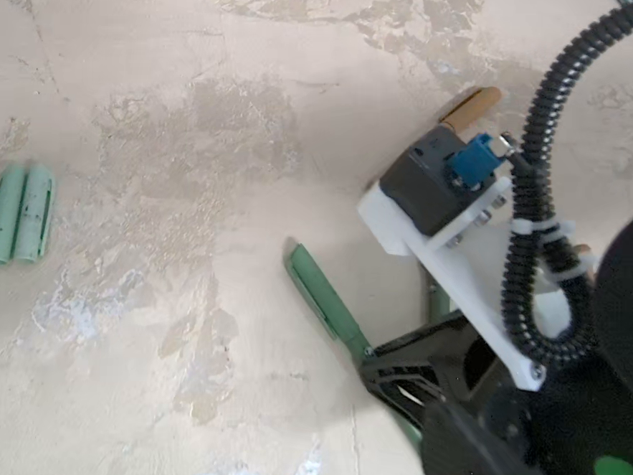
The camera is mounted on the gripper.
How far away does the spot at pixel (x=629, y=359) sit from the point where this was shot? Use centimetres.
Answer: Looks like 14.0 cm.
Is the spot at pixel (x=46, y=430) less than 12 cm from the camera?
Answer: No.
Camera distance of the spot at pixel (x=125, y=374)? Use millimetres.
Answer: The depth is 266 mm.
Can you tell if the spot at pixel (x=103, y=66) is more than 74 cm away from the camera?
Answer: No.
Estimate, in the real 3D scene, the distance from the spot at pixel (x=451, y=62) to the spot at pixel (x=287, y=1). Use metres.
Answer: Around 0.141 m, point to point.
